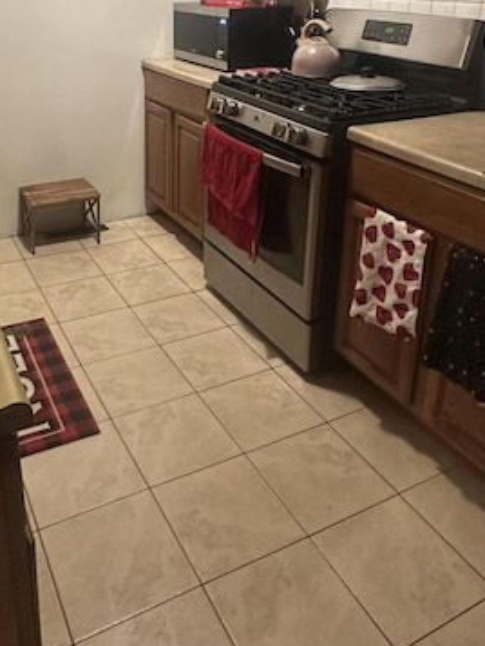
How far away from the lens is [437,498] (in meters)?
1.90

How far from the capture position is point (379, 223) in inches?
70.0

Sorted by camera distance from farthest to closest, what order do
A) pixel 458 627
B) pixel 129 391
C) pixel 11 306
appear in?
1. pixel 11 306
2. pixel 129 391
3. pixel 458 627

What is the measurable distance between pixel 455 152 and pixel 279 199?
0.64m

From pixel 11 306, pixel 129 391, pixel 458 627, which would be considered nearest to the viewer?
pixel 458 627

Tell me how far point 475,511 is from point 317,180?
989 mm

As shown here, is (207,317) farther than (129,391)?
Yes

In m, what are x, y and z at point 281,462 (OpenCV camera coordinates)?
(0.10, 0.37, 1.95)

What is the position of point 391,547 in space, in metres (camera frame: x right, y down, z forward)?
(0.36, 0.52, 1.76)

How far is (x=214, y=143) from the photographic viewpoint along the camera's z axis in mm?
2253

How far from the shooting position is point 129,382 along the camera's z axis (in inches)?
86.1

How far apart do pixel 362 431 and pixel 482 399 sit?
0.51 meters

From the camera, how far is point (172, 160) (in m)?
2.92

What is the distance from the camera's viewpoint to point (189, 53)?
2771mm

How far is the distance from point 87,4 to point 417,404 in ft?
7.49

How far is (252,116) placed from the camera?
6.69ft

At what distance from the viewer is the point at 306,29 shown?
2368 millimetres

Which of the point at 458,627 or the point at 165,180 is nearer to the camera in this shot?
the point at 458,627

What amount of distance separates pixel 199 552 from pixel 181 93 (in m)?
1.91

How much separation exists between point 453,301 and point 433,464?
572mm

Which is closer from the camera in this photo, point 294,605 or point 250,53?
point 294,605

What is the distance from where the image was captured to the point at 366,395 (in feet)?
7.33

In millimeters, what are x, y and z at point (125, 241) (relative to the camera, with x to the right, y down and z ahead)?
(-622, -451, 3126)
